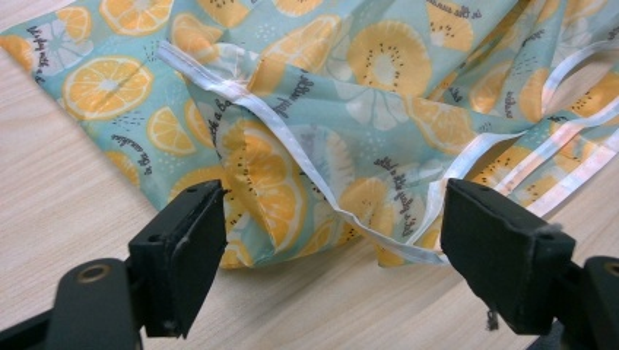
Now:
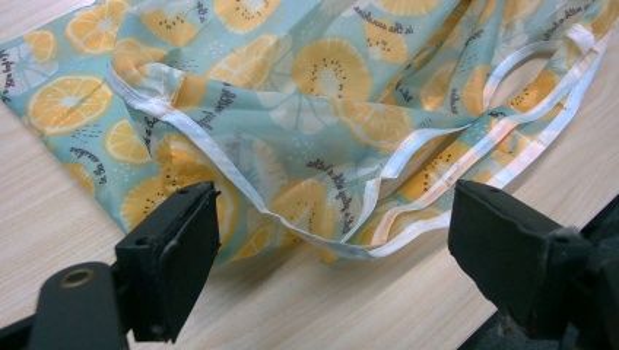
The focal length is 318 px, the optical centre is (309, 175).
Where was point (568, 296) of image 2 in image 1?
on the gripper
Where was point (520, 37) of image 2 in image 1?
[583, 35]
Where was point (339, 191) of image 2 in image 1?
[398, 192]
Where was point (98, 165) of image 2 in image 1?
[142, 155]
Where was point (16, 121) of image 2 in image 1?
[50, 103]
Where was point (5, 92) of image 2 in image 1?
[38, 72]
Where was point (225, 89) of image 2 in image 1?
[303, 76]
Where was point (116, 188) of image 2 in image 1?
[161, 180]
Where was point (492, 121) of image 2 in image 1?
[553, 126]
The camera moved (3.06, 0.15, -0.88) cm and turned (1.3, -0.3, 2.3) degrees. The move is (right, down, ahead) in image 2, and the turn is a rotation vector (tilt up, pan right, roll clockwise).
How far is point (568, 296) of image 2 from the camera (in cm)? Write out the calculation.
In image 1: it moves with the camera, so can't triangulate
Estimated depth ≈ 6.3 cm
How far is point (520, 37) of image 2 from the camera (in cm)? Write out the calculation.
In image 1: (583, 35)
Lens distortion: small
Without the rotation = (583, 35) rotated by (-1.3, 0.3, -2.3) degrees = (577, 32)
Disparity in x = 577 - 520 = 57 px
Pixels from centre = 577 - 309 = 268 px
Depth = (focal length × move right - pixels from centre × move ahead) / disparity = (318 × 3.06 - 268 × (-0.88)) / 57 = (973.08 - (-235.84)) / 57 = 1208.92 / 57 = 21.2 cm
